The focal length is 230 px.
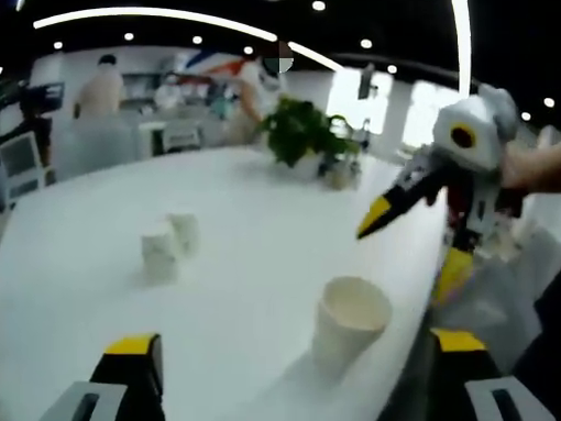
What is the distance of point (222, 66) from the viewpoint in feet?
15.175

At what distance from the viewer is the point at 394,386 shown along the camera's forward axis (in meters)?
0.198

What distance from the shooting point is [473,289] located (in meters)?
0.263

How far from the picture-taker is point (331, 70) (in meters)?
4.914

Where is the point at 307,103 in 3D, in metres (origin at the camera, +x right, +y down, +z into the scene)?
(0.100, -0.414, 0.836)

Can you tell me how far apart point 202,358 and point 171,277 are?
0.150m

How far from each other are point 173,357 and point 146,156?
2761 millimetres

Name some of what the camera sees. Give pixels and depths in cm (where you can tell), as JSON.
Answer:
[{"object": "upright white paper cup", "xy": [350, 318]}, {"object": "person", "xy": [101, 89]}, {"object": "white table", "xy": [242, 197], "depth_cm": 66.7}]

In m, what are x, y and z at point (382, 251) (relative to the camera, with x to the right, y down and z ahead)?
(0.230, 0.088, 0.489)

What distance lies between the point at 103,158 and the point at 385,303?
1.183m

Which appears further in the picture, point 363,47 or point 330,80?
point 330,80

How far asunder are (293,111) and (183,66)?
4787 mm

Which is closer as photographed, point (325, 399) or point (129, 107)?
point (325, 399)

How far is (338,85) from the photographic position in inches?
193.86

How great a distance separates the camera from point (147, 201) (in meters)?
0.574

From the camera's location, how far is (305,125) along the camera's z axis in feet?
2.471

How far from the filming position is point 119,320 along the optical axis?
0.236 meters

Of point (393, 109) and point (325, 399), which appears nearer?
point (325, 399)
